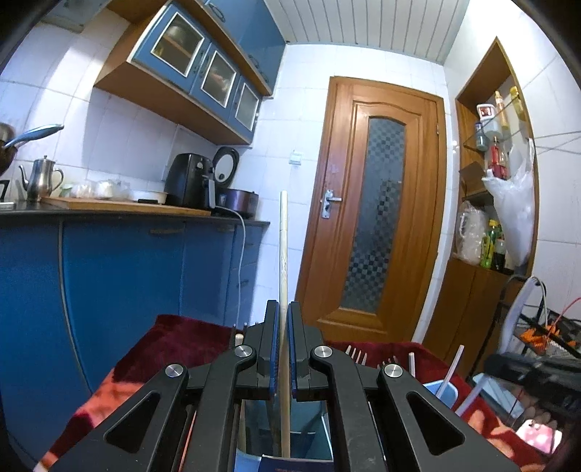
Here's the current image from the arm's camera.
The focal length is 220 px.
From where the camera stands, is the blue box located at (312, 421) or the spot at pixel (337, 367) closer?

The spot at pixel (337, 367).

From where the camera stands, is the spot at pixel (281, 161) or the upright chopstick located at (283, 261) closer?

The upright chopstick located at (283, 261).

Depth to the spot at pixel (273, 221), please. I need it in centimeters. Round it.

Approx. 149 cm.

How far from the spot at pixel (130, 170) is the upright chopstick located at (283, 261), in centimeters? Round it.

Approx. 116 cm.

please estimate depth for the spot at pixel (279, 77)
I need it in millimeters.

Approx. 1382 mm.

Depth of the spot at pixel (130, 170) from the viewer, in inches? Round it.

Approx. 35 in.

